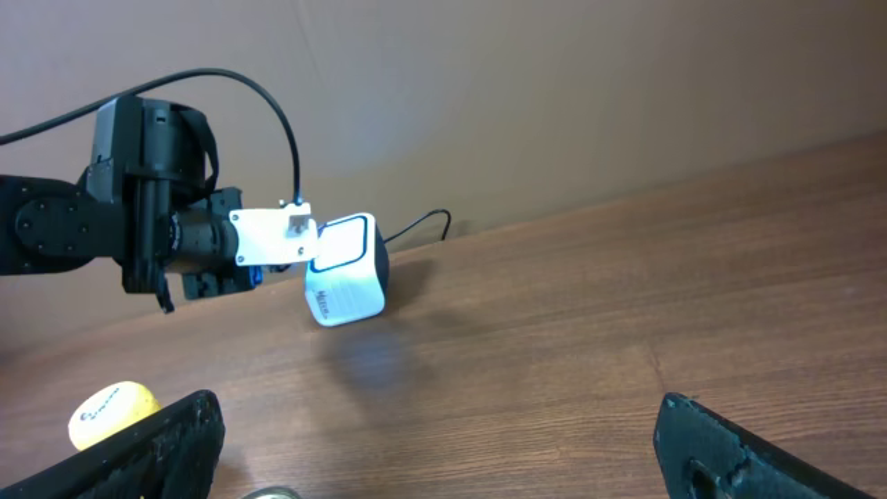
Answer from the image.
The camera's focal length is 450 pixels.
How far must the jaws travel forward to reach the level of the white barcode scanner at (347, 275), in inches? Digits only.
14.7
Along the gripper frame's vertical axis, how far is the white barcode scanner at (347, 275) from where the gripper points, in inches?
6.5 down
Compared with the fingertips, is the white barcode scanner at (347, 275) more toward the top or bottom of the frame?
Top.
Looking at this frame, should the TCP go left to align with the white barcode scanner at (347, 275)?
Yes.
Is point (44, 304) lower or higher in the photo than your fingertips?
Higher.
